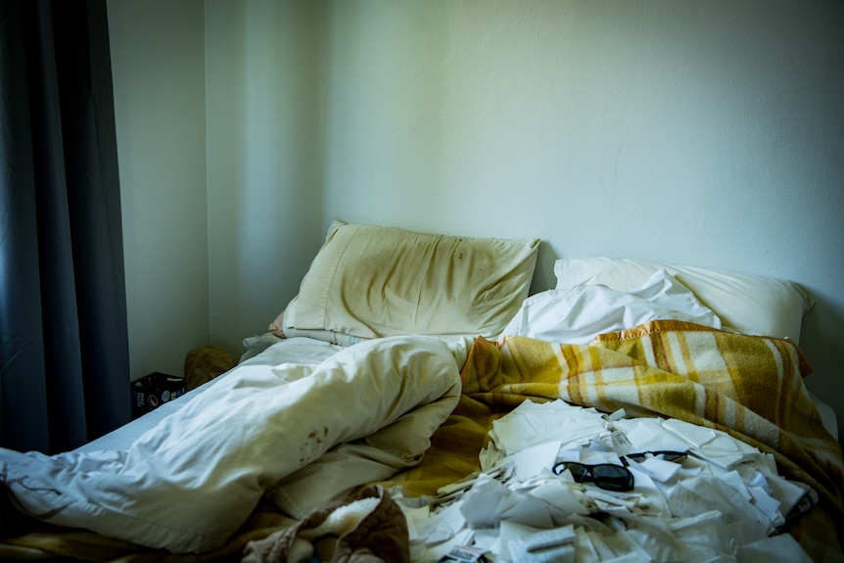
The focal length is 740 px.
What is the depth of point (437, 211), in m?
2.149
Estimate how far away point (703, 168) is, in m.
1.868
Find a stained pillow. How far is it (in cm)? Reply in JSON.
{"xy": [408, 284], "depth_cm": 198.7}
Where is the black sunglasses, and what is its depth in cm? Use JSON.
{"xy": [599, 475], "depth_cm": 122.0}
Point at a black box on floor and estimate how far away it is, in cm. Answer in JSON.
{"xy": [155, 392], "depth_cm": 204.9}
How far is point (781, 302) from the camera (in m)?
1.727
